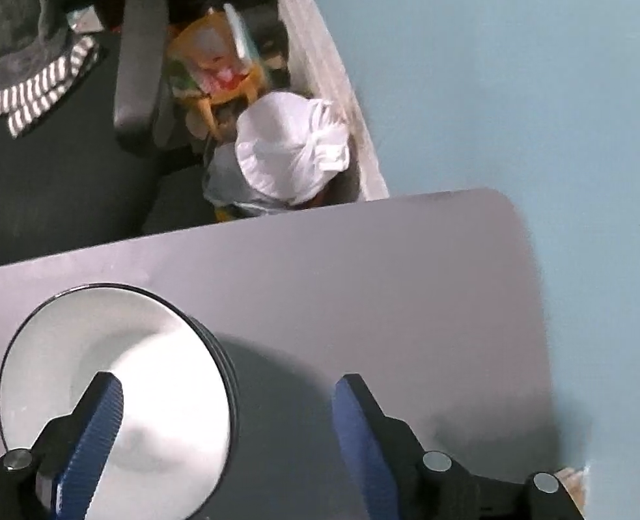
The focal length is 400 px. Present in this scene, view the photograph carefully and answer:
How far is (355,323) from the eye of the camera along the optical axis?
0.851 ft

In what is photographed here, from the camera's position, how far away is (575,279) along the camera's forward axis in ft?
0.79

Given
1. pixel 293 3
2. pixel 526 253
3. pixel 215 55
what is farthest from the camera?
pixel 293 3

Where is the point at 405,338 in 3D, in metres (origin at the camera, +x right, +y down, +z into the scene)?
(0.058, 0.051, 0.262)

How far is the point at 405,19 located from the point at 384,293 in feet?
1.03

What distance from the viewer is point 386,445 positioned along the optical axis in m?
0.09

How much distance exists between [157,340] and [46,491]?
138mm

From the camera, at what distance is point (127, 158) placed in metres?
0.49

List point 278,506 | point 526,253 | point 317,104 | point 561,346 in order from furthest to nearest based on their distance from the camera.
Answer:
point 317,104
point 526,253
point 561,346
point 278,506

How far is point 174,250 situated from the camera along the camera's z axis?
25.5 cm

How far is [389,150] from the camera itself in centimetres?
54.6

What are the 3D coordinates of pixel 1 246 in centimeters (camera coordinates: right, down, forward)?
(-45.7, -2.7, 45.1)

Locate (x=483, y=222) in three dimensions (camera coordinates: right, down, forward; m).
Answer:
(0.124, -0.029, 0.285)

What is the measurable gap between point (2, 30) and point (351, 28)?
1.861ft

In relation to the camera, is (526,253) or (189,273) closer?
(189,273)

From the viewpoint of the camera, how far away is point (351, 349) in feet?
0.84

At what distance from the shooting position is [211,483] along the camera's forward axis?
0.15 metres

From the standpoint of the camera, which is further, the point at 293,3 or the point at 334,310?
the point at 293,3

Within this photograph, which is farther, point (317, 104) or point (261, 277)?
point (317, 104)

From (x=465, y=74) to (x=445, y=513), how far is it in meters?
0.35

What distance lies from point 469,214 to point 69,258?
292mm

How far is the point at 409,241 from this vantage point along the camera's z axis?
0.28m

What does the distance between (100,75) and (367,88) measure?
40.8 centimetres
